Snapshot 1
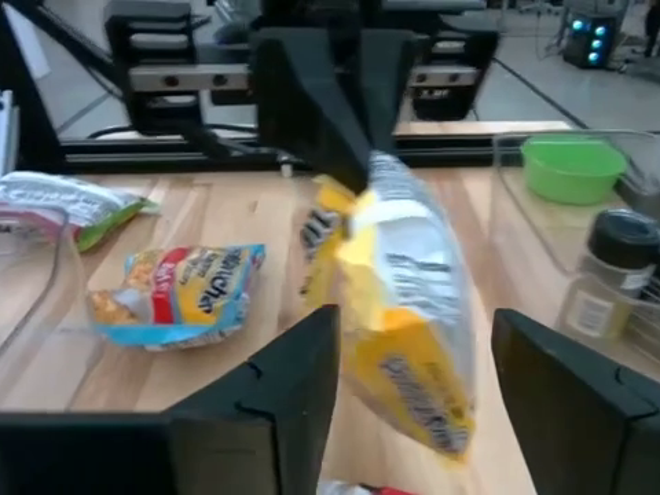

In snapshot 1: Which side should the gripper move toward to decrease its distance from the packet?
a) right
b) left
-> b
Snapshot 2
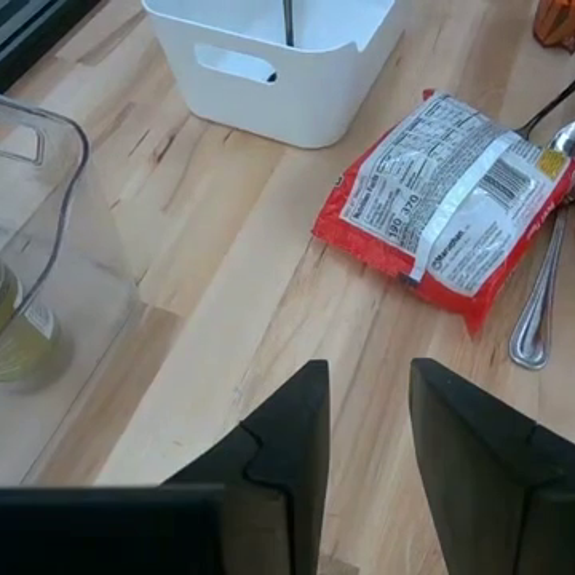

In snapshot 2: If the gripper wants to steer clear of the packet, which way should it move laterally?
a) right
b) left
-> b
